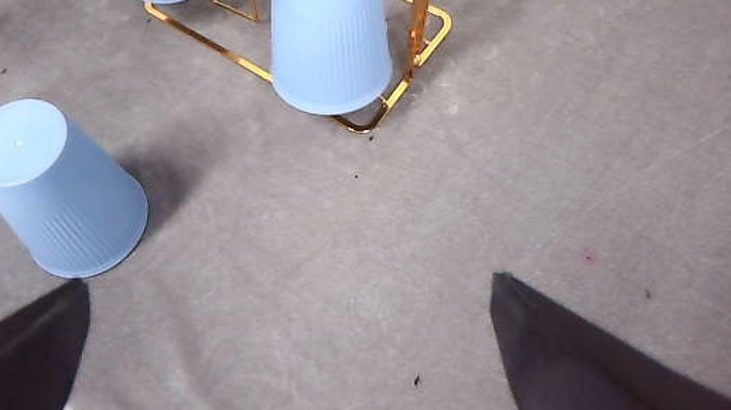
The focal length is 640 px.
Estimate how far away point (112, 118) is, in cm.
48.4
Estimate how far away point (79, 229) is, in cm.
38.3
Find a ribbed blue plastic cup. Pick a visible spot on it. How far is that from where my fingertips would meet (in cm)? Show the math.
Where the fingertips would meet: pixel (294, 296), depth: about 12.3 cm
Ribbed blue plastic cup: pixel (67, 198), depth: about 36.1 cm
Ahead = object depth - fingertip depth = 36.1 - 12.3 = 23.8 cm
Right of the fingertips: about -12.7 cm
Down from the fingertips: about 0.1 cm
Total distance = sqrt(ahead^2 + right^2 + down^2) = sqrt(23.8^2 + (-12.7)^2 + 0.1^2) = 27.0 cm
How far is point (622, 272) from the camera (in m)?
0.391
